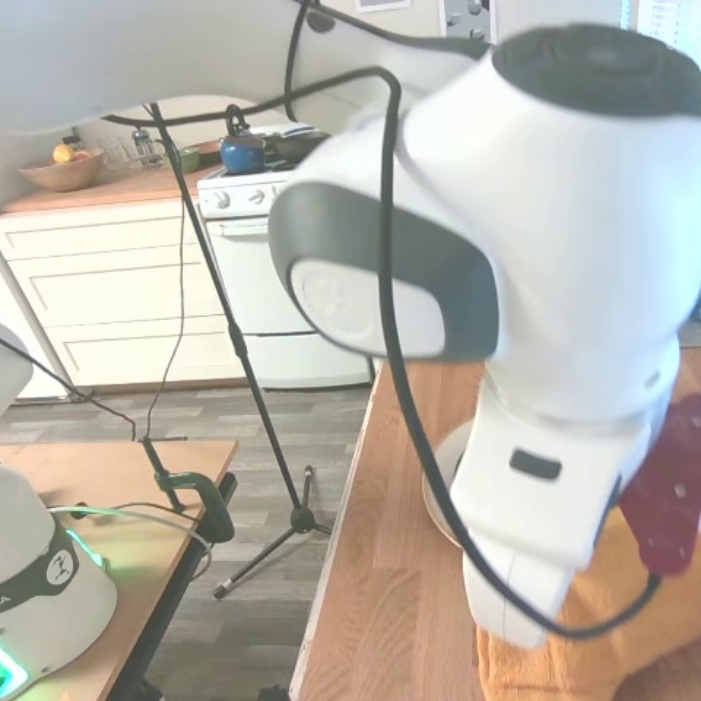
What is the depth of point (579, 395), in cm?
22.8
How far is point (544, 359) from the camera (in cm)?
22.3
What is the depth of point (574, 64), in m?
0.168
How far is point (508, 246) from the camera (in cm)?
19.2
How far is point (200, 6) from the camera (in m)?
0.284
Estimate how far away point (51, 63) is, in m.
0.258
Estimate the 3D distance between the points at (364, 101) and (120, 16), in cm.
12.0
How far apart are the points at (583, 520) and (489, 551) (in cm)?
4.8
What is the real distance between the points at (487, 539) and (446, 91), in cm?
18.7
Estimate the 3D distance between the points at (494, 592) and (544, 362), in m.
0.113
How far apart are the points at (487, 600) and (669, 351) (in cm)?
14.2
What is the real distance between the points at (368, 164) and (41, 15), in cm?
16.8
